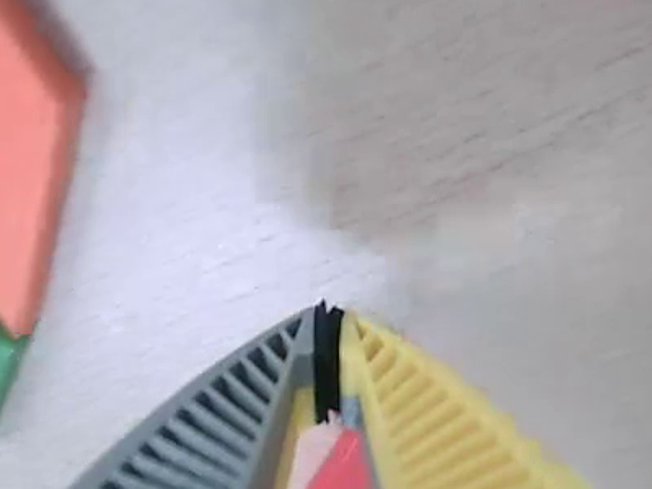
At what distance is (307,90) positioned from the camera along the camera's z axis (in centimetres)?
12.0

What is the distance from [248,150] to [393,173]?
0.082 feet

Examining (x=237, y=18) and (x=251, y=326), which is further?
(x=251, y=326)

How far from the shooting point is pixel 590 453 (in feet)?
0.524

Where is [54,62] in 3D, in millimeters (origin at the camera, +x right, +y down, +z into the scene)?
(-42, -28, 117)

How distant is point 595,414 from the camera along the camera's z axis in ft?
0.505

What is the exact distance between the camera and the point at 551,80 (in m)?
0.117

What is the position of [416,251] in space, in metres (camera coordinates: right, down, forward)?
(0.017, 0.001, 0.136)

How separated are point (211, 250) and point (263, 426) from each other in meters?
0.048

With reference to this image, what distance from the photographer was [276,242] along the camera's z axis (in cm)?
13.6

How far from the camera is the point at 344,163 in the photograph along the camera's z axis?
0.127 metres

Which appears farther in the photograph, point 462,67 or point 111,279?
point 111,279

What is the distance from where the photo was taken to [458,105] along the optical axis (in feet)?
0.395

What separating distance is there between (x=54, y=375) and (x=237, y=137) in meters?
0.066

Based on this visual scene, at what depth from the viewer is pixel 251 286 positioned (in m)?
0.141

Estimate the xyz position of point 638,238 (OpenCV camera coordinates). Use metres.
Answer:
(0.057, -0.001, 0.132)

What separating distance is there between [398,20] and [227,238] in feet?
0.163

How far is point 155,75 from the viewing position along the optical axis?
4.74 inches

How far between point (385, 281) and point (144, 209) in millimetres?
46

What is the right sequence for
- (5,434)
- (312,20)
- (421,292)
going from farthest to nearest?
(5,434) → (421,292) → (312,20)

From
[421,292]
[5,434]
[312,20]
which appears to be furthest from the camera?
[5,434]

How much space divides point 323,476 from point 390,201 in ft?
0.213

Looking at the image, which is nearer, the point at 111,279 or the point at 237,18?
the point at 237,18
